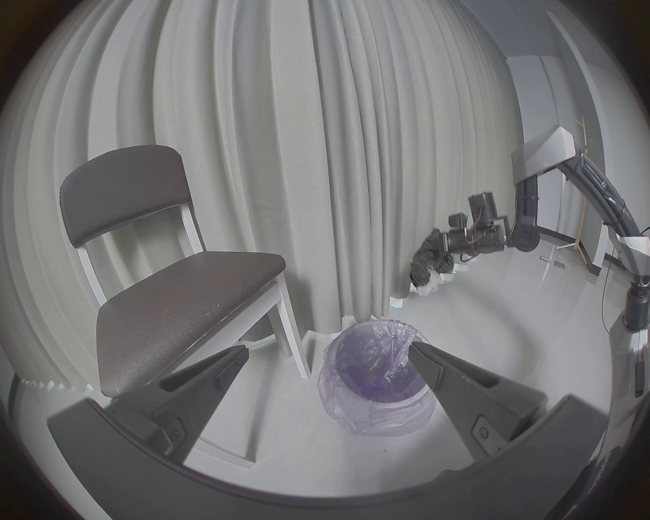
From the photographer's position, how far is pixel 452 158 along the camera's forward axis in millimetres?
689

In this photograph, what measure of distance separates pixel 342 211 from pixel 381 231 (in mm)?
152

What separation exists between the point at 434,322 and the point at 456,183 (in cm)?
71.3

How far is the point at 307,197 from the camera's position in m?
0.498

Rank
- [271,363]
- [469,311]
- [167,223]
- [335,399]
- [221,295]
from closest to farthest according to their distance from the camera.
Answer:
1. [221,295]
2. [335,399]
3. [167,223]
4. [271,363]
5. [469,311]

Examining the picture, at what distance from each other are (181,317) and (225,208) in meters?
0.368

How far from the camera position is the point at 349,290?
71.7 centimetres

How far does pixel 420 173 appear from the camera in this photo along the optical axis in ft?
2.196

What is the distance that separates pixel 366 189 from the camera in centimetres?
51.1

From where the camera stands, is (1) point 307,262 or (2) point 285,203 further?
(1) point 307,262

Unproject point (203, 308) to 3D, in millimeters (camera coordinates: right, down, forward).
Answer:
(-168, 66, 211)

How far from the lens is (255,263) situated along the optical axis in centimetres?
33.7

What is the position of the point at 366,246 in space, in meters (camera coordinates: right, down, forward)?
(0.144, -0.050, 0.588)

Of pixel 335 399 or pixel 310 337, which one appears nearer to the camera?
pixel 335 399

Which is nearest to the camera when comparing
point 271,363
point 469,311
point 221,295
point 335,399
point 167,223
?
point 221,295

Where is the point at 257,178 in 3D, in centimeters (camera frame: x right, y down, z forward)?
(-16.8, -20.8, 40.1)

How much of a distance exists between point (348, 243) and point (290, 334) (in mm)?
367

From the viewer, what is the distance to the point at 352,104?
39.9cm

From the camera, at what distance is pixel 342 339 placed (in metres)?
0.399

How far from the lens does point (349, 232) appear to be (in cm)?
60.3

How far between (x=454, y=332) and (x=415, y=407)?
1.690 ft

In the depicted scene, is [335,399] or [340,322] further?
[340,322]

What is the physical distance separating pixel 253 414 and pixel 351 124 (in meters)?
0.917
